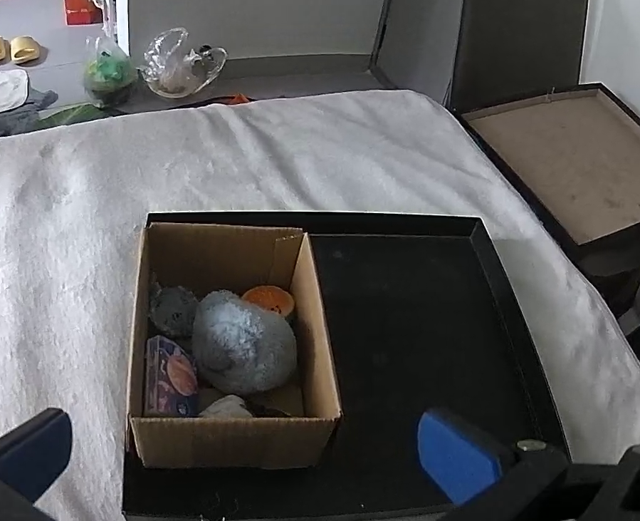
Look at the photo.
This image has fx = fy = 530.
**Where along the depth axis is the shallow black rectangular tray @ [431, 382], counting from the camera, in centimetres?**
48.4

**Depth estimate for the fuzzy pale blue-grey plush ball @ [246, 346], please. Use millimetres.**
388

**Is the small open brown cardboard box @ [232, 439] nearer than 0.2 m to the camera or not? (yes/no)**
No.

